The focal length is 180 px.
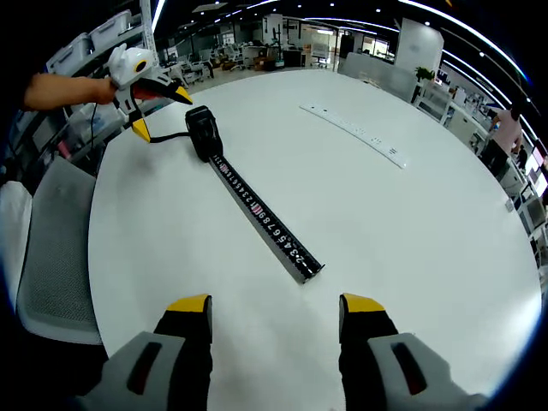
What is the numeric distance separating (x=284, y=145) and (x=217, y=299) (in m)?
0.267

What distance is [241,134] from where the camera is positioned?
13.28 inches

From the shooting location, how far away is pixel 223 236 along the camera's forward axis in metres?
0.209

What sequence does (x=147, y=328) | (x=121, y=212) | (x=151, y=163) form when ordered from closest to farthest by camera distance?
1. (x=147, y=328)
2. (x=121, y=212)
3. (x=151, y=163)

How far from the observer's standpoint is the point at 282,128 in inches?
13.75

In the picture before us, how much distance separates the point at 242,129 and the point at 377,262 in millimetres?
343

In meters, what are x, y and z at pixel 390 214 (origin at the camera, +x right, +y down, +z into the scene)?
(0.162, 0.004, 0.225)

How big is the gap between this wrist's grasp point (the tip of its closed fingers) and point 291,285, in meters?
0.054

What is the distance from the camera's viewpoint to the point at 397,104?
1.748 ft

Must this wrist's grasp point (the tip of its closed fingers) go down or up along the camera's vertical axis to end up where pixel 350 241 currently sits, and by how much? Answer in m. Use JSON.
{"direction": "up", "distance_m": 0.026}

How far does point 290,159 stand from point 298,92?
36.9 centimetres

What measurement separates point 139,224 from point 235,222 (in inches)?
6.16

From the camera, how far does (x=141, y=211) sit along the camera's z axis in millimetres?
233

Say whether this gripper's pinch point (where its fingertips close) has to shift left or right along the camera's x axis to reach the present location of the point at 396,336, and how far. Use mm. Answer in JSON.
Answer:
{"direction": "right", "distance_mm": 47}

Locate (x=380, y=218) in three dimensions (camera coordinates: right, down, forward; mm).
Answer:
(142, 9, 220)

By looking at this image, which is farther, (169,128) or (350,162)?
(169,128)

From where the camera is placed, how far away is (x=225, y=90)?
54.1 centimetres

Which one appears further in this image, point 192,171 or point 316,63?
point 316,63

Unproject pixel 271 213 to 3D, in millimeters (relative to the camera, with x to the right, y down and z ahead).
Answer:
(-6, 2, 208)

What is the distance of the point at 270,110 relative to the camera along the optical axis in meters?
0.407

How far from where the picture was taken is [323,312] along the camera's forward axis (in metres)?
0.158

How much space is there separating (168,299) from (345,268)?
0.204m

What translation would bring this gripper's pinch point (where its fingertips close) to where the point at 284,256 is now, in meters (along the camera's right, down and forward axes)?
(0.004, -0.016, 0.057)

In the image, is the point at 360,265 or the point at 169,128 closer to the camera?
the point at 360,265

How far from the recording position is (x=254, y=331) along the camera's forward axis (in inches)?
5.84

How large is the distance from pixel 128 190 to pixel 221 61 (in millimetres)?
5604

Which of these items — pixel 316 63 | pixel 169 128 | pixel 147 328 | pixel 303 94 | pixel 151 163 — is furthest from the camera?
pixel 316 63
